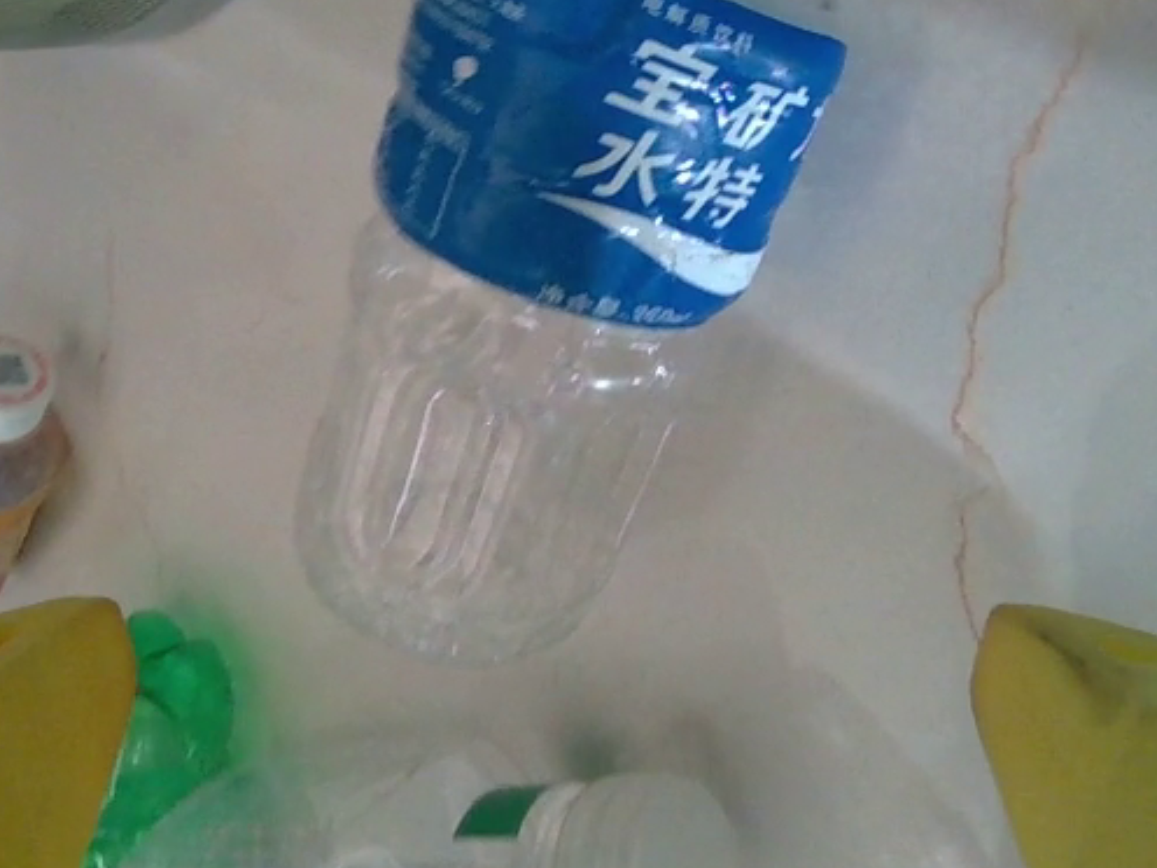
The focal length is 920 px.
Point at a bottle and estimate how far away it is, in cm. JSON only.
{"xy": [621, 64], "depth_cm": 11.1}
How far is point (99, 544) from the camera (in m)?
0.320
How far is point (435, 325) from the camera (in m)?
0.133
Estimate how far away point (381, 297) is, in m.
0.137
